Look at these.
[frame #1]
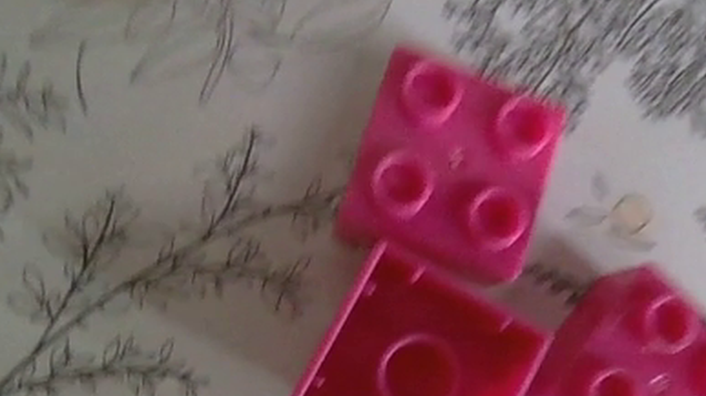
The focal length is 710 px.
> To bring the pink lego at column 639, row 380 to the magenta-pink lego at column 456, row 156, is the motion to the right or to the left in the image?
left
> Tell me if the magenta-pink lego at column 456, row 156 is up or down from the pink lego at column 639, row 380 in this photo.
up
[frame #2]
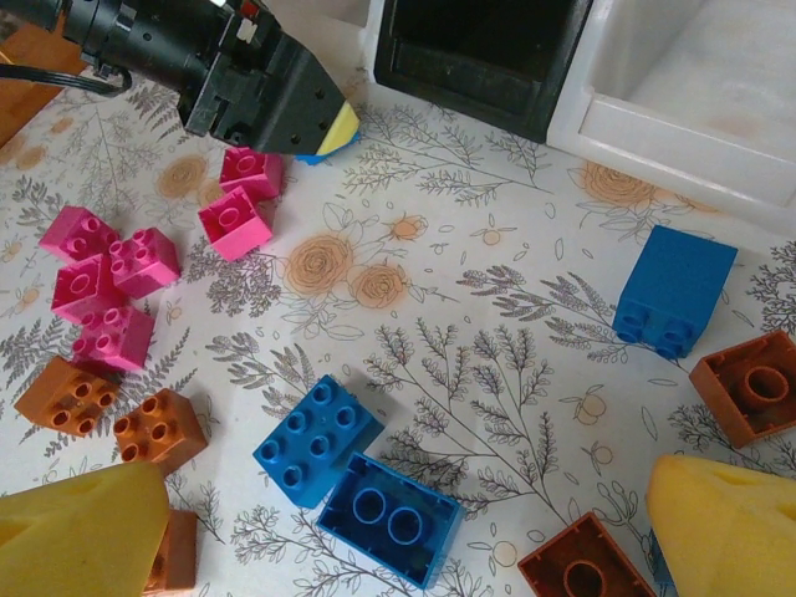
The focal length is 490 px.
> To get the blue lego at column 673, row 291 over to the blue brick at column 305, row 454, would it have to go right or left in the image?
left
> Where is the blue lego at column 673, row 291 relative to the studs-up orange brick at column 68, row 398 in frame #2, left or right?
right
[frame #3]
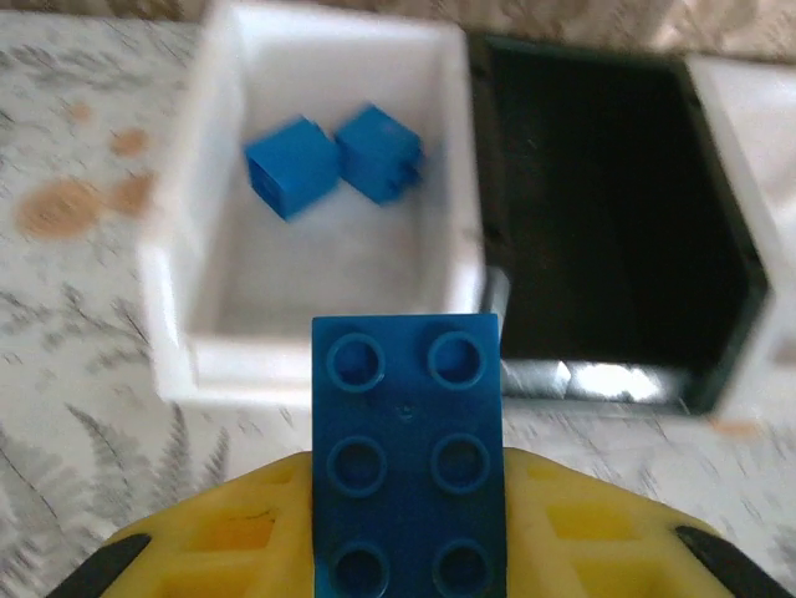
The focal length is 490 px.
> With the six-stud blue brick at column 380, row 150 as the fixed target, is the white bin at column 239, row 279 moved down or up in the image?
up
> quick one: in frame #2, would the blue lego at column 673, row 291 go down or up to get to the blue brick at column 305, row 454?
down
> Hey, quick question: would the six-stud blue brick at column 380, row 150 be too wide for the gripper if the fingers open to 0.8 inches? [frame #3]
yep
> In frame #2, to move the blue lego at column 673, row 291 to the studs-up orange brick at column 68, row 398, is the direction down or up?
down
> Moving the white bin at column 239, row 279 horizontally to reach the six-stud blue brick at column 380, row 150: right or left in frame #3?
right
